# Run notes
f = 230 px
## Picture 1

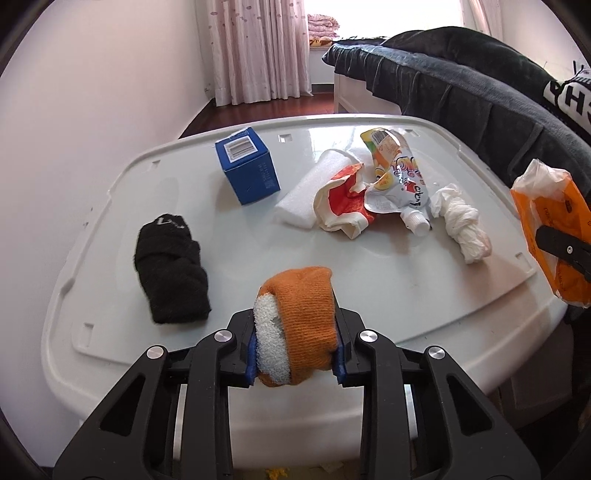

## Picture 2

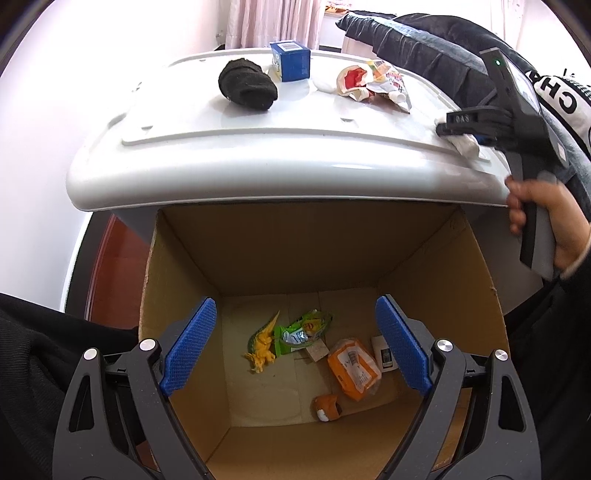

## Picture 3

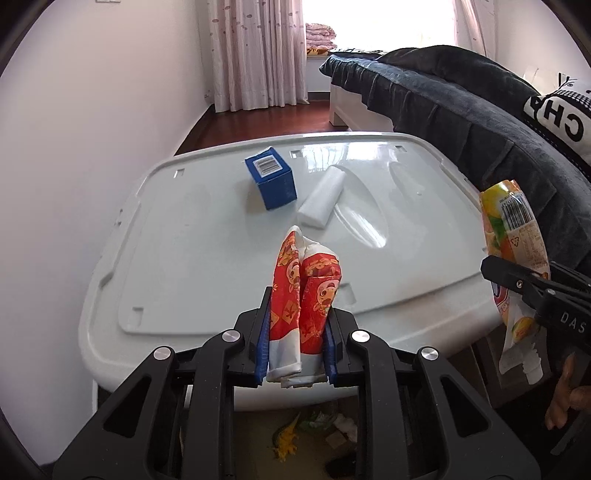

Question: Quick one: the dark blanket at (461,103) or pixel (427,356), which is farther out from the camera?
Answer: The dark blanket at (461,103).

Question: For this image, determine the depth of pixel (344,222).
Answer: About 0.279 metres.

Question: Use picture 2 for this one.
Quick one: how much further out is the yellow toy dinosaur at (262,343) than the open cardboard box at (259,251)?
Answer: About 0.095 metres.

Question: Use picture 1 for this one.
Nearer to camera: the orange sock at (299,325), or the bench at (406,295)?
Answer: The orange sock.

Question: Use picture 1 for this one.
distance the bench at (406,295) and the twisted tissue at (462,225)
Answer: About 0.085 metres.

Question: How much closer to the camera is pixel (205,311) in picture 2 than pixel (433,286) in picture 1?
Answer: 0.056 metres.

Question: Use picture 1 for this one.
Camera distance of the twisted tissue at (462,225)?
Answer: About 0.162 metres.

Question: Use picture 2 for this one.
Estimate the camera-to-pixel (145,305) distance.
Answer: About 0.147 metres.

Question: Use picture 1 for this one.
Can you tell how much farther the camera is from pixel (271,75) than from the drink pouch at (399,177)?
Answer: About 1.266 metres.

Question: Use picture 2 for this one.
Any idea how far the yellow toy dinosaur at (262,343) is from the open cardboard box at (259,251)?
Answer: About 0.199 metres.

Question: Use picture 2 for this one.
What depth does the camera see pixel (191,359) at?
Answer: About 0.079 metres.

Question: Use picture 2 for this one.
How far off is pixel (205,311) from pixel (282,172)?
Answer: About 0.109 metres.

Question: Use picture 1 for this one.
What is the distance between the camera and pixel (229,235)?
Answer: About 0.203 metres.

